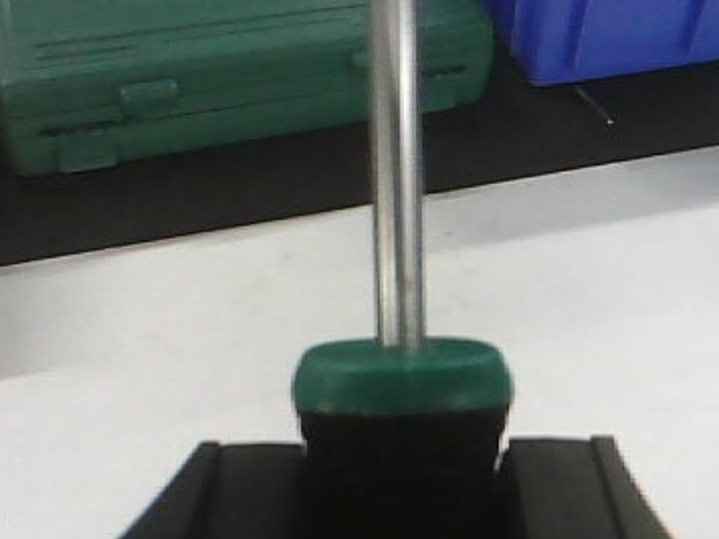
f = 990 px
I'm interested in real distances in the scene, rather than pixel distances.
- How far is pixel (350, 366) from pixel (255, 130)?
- 596 mm
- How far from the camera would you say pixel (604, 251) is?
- 686 mm
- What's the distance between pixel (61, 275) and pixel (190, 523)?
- 585 mm
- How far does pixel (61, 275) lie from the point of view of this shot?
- 657 mm
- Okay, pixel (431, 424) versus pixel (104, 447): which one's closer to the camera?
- pixel (431, 424)
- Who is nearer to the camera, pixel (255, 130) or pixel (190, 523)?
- pixel (190, 523)
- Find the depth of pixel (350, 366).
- 111 mm
